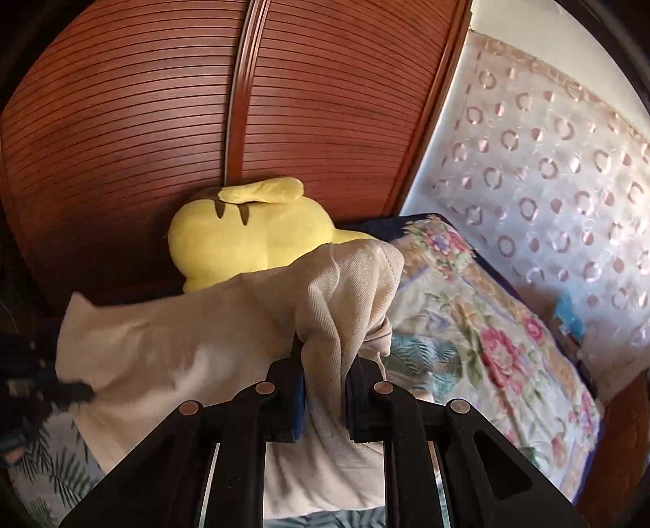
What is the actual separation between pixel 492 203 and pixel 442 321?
123.5cm

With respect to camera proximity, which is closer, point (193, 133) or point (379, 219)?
point (193, 133)

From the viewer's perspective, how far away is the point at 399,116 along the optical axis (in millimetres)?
732

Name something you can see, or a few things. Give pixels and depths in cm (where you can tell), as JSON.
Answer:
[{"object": "floral blanket", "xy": [488, 325], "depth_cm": 78.0}, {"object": "patterned curtain", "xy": [549, 171]}]

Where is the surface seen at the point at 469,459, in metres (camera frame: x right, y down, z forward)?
(0.041, 0.051, 0.047)

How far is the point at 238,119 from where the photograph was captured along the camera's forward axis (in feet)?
1.590

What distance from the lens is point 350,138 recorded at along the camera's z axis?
0.710 metres

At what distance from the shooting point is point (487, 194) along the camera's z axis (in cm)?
143.9

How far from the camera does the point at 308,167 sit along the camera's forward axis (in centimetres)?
70.5

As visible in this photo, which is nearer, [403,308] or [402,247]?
[403,308]

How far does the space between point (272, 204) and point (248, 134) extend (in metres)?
0.194

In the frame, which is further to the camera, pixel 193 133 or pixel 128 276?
pixel 128 276

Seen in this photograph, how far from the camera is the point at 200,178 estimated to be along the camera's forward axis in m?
0.547

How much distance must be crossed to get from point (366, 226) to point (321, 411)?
3.049ft

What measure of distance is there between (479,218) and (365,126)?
4.310ft

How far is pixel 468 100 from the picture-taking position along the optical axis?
1256 mm

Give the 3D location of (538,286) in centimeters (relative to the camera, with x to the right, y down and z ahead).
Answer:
(146.8, 7.4, 125.1)

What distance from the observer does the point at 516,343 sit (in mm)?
737
